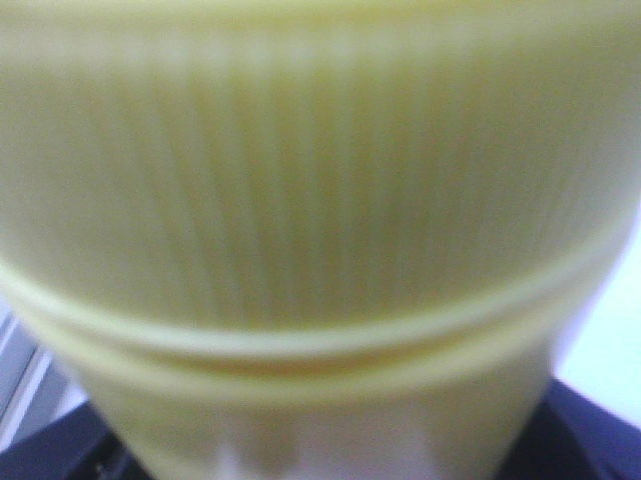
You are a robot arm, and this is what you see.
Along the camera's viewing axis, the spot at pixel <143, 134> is 6 centimetres out.
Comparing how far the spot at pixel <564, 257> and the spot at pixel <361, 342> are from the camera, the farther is the spot at pixel <564, 257>.
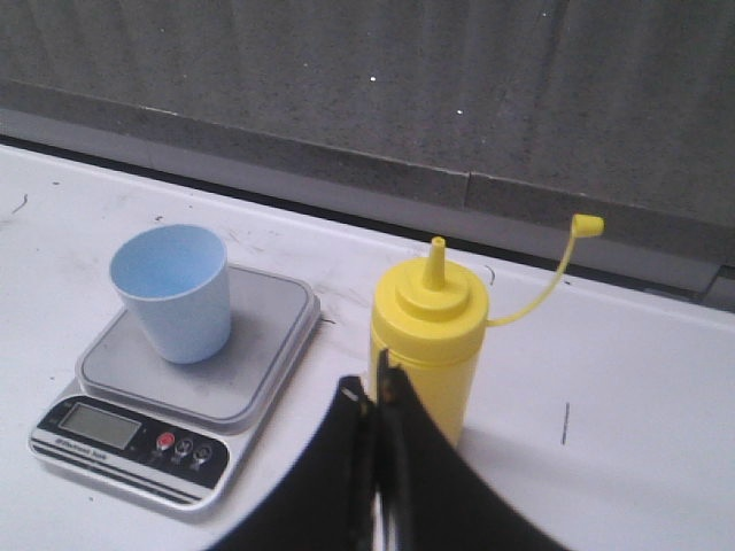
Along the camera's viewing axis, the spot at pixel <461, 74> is 65 centimetres out.
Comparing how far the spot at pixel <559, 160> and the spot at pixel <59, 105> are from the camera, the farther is the spot at pixel <59, 105>.
